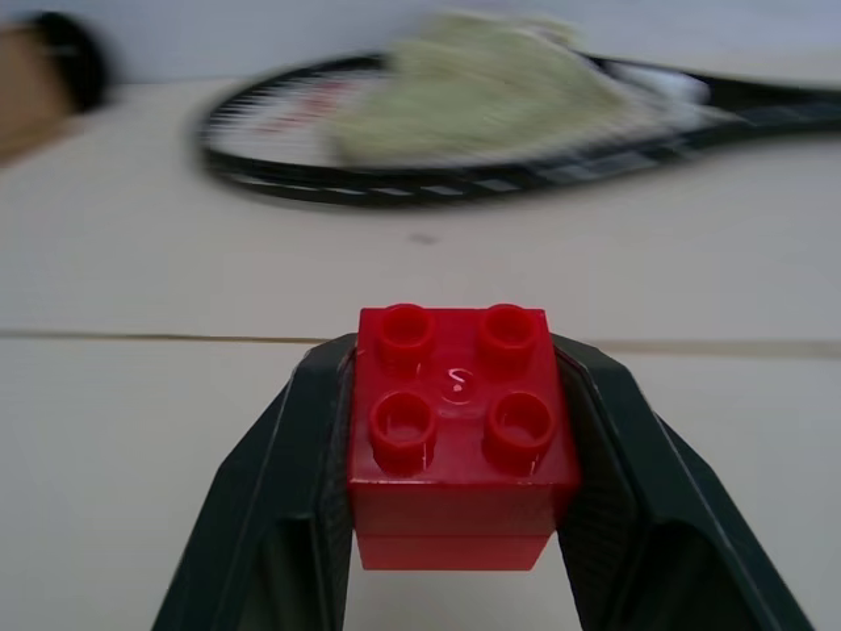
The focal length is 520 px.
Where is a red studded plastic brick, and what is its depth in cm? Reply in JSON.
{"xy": [457, 433], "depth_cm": 7.1}
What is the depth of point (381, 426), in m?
0.070
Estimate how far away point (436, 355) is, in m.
0.080
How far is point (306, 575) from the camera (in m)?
0.059
